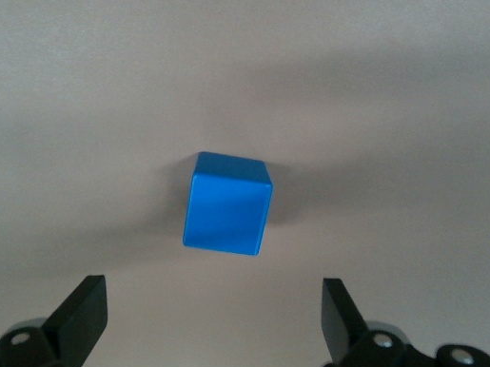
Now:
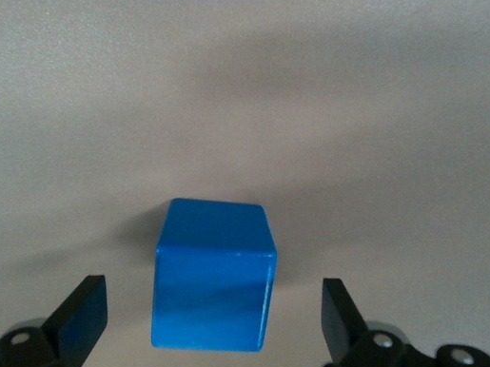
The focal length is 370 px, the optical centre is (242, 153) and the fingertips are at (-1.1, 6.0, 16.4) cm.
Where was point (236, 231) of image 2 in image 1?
[245, 171]
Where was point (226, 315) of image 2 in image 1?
[235, 225]
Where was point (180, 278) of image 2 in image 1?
[206, 196]
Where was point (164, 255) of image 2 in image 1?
[196, 179]
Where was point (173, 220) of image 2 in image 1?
[202, 161]
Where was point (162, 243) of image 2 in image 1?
[195, 172]
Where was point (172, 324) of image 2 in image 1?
[199, 229]
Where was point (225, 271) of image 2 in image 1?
[237, 194]
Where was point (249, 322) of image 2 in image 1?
[250, 232]
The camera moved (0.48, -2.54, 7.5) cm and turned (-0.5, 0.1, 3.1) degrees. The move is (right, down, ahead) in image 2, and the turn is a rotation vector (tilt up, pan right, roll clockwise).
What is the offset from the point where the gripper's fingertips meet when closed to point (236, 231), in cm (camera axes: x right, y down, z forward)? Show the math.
Same point in image 1: (245, 171)
Lens distortion: small
Without the rotation = (245, 171) rotated by (0.5, -0.1, -3.1) degrees = (245, 168)
Parallax in y = 168 - 231 = -63 px
Pixels from centre = 168 - 153 = 15 px
Depth = (focal length * move down - pixels from centre * move ahead) / parallax = (370 * (-2.54) - 15 * 7.5) / (-63) = (-939.8 - 112.5) / (-63) = -1052.3 / (-63) = 16.7 cm
Right of the camera = (x - centre x) * depth / focal length = (236 - 242) * 16.7 / 370 = -0.3 cm
Down from the camera = (y - centre y) * depth / focal length = (231 - 153) * 16.7 / 370 = 3.5 cm
Offset = (right, down, depth) - fingertips = (-0.3, 3.5, 16.7) - (-1.1, 6.0, 16.4) = (0.8, -2.5, 0.3) cm
Between the fingers? no
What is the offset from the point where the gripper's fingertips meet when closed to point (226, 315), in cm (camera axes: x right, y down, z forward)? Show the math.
Same point in image 1: (235, 225)
Lens distortion: small
Without the rotation = (235, 225) rotated by (0.5, -0.1, -3.1) degrees = (238, 222)
Parallax in y = 222 - 315 = -93 px
Pixels from centre = 222 - 153 = 69 px
Depth = (focal length * move down - pixels from centre * move ahead) / parallax = (370 * (-2.54) - 69 * 7.5) / (-93) = (-939.8 - 517.5) / (-93) = -1457.3 / (-93) = 15.7 cm
Right of the camera = (x - centre x) * depth / focal length = (226 - 242) * 15.7 / 370 = -0.7 cm
Down from the camera = (y - centre y) * depth / focal length = (315 - 153) * 15.7 / 370 = 6.9 cm
Offset = (right, down, depth) - fingertips = (-0.7, 6.9, 15.7) - (-1.1, 6.0, 16.4) = (0.4, 0.9, -0.7) cm
Between the fingers? yes
